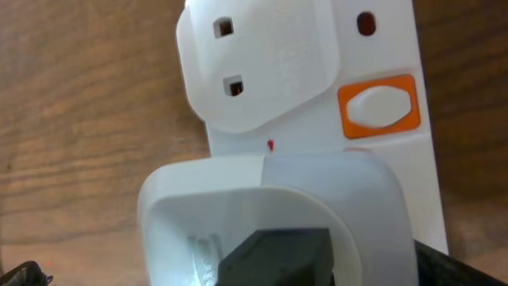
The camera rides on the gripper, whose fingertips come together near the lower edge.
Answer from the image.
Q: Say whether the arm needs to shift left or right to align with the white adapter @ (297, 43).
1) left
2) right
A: 2
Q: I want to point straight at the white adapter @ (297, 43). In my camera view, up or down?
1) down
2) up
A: 2
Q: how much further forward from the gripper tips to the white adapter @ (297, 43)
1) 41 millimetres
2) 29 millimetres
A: 2
